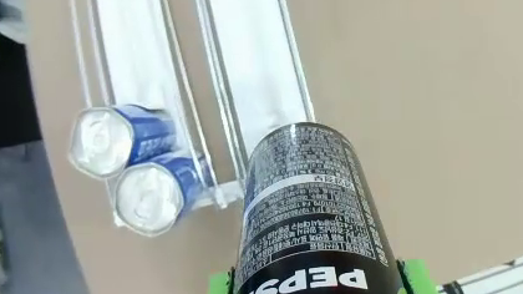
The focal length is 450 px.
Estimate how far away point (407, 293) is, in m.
0.121
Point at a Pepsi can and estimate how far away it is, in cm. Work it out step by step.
Location: (157, 189)
Edges: (149, 161), (173, 222)
Size in pixels = √((173 − 149)² + (222 − 161)²) = 66 px
Real size ≈ 4.6 cm
Distance from the camera = focal length × real size ÷ size in pixels = 450 × 4.6 ÷ 66 = 31.4 cm
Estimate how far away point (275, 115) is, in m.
0.436
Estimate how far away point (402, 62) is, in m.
0.446
